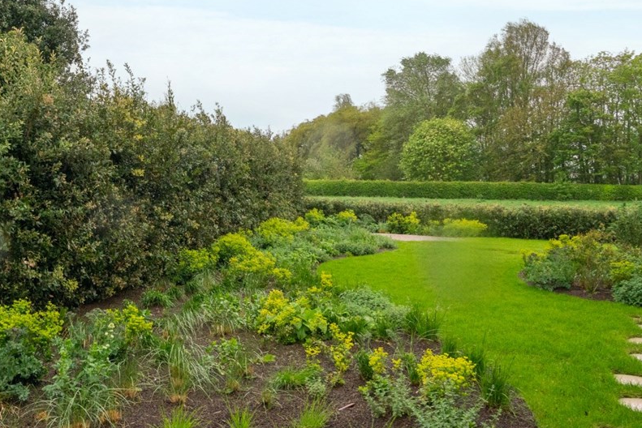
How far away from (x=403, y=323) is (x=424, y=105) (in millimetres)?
32651

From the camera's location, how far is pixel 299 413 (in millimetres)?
4451

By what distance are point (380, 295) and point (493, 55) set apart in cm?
3108

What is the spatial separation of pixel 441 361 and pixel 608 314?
4.35 metres

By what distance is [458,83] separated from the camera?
3808 cm

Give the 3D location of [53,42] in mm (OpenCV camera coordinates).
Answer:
(-9628, -6155, 22423)

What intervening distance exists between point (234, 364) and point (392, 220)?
39.2 ft

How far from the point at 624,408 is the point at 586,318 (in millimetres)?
2885

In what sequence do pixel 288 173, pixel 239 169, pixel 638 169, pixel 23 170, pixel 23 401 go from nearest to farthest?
1. pixel 23 401
2. pixel 23 170
3. pixel 239 169
4. pixel 288 173
5. pixel 638 169

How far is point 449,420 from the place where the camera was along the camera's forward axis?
165 inches

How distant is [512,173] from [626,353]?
82.5ft

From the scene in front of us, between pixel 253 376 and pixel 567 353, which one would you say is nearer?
pixel 253 376

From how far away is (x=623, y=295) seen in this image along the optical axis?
8.99 metres

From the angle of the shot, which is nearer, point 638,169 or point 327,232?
point 327,232

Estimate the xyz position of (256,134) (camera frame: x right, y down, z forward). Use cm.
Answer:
(-130, -155, 1281)

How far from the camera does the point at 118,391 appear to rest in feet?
14.5

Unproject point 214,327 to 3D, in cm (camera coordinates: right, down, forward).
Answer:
(-98, 99, 600)

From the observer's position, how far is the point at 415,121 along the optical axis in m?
37.1

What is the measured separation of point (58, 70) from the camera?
6628 mm

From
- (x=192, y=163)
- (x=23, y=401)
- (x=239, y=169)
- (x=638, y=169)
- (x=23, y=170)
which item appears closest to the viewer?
(x=23, y=401)

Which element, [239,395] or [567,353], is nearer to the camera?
[239,395]

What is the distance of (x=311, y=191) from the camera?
26594mm

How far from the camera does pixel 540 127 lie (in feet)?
101
